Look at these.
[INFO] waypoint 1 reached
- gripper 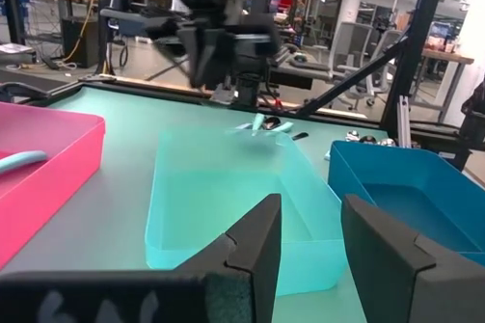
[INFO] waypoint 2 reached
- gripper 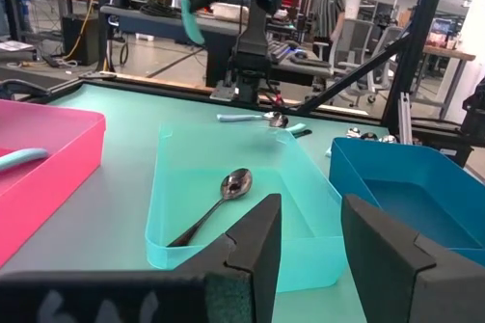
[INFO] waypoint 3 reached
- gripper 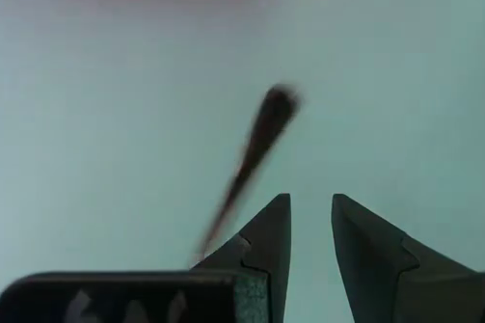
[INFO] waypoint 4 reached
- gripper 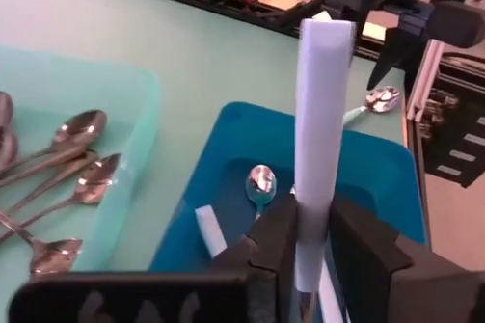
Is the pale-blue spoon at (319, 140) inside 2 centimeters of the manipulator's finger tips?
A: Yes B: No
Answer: B
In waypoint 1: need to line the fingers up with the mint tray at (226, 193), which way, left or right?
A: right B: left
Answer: B
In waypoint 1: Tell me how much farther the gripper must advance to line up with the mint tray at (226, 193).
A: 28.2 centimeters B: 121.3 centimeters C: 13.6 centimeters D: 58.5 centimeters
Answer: A
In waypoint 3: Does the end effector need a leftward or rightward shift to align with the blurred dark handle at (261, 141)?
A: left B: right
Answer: A
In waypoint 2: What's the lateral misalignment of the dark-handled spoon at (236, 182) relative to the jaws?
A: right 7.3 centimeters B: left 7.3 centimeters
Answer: B
